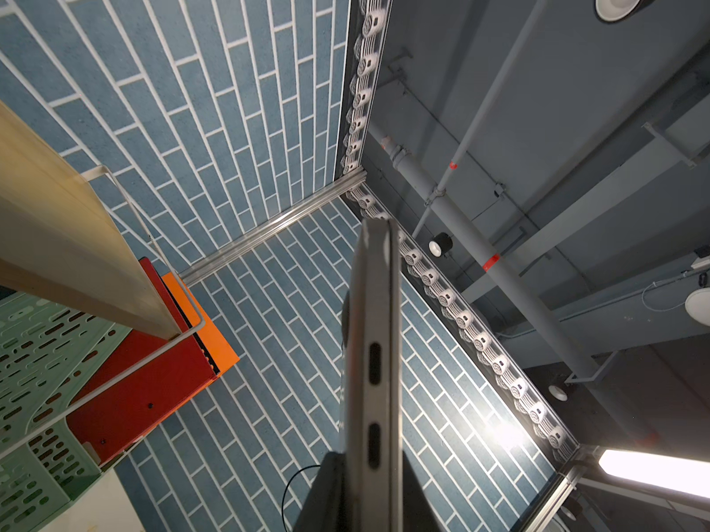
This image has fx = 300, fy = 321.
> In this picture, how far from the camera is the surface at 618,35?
1336 millimeters
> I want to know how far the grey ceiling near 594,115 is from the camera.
1543 millimeters
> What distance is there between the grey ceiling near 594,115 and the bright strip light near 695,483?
1655 millimeters
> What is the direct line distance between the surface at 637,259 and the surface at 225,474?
2273 millimeters
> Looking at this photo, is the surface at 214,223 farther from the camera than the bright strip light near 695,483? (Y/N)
Y
